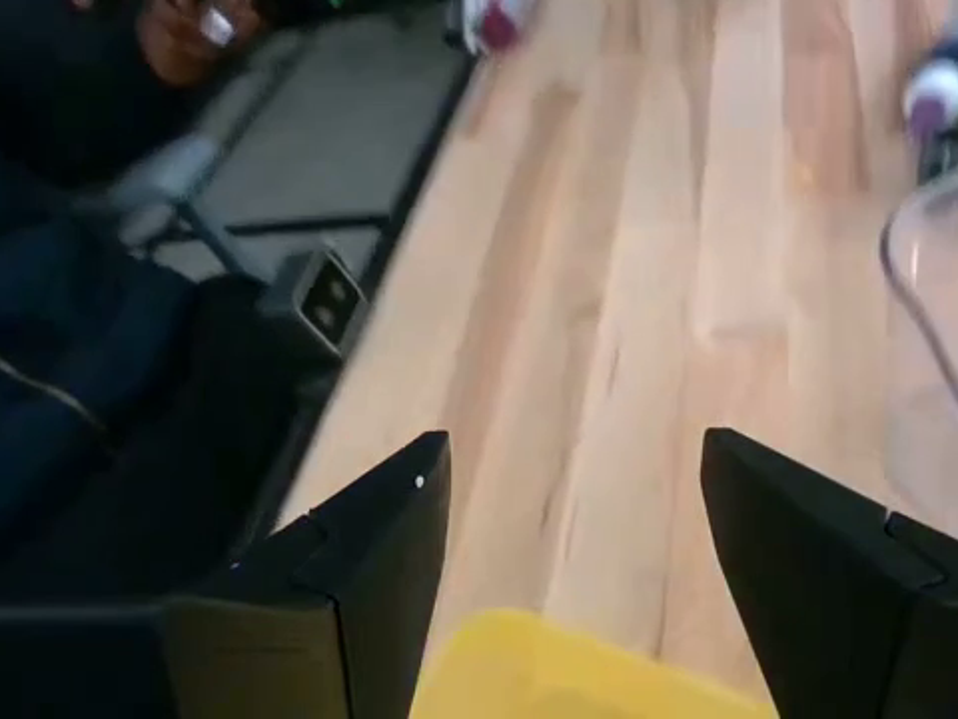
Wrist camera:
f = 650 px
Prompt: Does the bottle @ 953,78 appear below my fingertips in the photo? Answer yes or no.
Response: No

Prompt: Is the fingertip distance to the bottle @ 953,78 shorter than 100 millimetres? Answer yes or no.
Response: No

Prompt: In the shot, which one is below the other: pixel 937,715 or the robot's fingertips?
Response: Pixel 937,715

